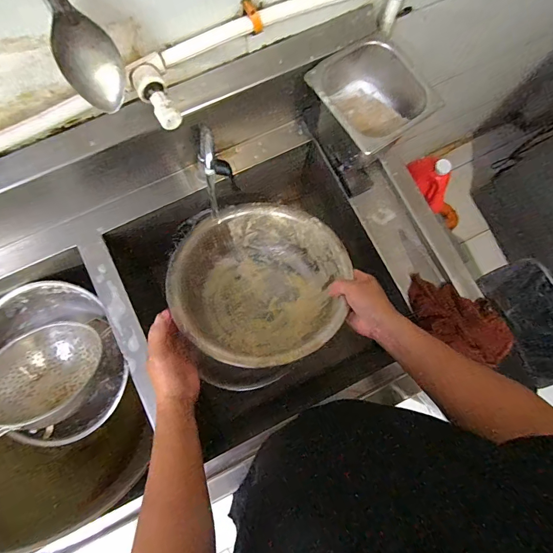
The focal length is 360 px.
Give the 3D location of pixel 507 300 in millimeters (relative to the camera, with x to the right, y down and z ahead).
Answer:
(743, 79, 1179)

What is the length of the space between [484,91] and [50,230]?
162.7 cm

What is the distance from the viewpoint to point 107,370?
2.586ft

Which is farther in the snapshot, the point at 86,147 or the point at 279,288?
the point at 279,288

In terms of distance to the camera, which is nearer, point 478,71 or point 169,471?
point 169,471

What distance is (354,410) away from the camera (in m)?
0.493

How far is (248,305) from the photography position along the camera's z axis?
69.6cm

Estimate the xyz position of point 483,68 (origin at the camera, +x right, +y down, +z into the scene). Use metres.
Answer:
(0.794, -0.797, 1.424)

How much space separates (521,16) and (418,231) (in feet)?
3.556

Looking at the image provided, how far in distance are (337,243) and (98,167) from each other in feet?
1.512

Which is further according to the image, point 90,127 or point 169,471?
point 90,127

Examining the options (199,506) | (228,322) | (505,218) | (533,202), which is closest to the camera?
(199,506)

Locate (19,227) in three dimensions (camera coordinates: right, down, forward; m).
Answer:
(-0.485, -0.091, 0.665)

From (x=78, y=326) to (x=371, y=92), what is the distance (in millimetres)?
773

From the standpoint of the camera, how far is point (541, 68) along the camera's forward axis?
126.5 cm

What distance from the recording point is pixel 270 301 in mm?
701

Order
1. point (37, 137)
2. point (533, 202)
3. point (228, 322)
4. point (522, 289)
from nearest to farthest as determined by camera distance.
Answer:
1. point (37, 137)
2. point (228, 322)
3. point (522, 289)
4. point (533, 202)

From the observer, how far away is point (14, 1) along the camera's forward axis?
1.192 ft

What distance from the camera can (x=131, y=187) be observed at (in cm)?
69.3

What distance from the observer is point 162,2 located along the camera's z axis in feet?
1.471

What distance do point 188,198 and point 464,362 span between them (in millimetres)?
565

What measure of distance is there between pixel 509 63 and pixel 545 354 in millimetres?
1040

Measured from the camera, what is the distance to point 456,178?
62.42 inches
